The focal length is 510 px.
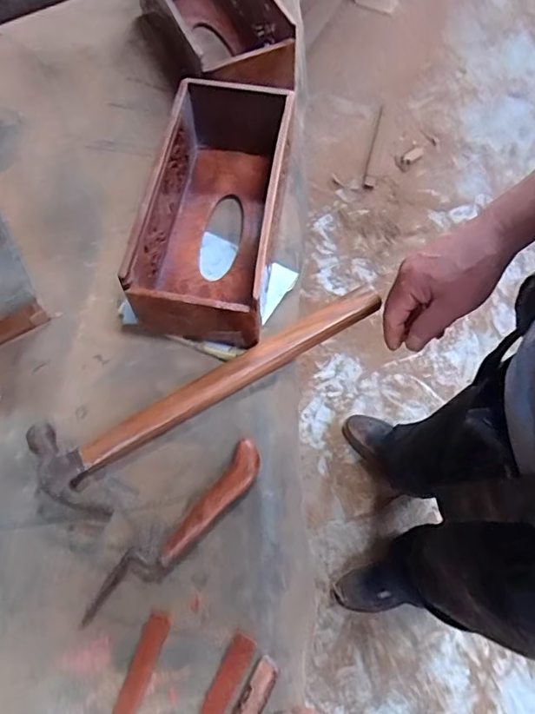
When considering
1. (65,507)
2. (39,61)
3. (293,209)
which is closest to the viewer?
(65,507)

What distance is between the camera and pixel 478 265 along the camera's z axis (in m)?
0.415

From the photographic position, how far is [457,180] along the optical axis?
165.9 cm

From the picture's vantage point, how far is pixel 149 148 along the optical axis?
0.642 meters

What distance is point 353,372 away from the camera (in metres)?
1.356

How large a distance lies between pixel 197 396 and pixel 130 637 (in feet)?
0.679

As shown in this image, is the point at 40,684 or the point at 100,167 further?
the point at 100,167

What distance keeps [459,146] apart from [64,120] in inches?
56.60

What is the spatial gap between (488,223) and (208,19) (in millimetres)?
568

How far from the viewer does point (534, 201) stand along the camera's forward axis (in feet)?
1.315

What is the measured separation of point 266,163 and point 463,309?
1.035 ft

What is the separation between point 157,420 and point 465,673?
3.357 ft

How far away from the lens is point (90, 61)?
712mm

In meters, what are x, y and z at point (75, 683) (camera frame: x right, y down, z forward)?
(-0.152, 0.258, 0.403)

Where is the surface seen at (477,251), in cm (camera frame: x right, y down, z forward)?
(17.1, -8.6, 41.6)

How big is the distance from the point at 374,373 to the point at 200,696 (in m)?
1.039

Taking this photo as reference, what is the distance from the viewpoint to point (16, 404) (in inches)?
19.75

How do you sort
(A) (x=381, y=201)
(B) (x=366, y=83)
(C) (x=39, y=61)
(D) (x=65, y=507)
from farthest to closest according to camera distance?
1. (B) (x=366, y=83)
2. (A) (x=381, y=201)
3. (C) (x=39, y=61)
4. (D) (x=65, y=507)

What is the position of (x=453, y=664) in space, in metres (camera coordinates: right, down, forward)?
(0.403, 0.664, 1.104)

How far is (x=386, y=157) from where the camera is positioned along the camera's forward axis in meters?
1.671

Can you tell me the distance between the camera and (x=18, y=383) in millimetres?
512

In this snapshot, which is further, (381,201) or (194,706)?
(381,201)

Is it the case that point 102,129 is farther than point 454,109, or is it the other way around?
point 454,109
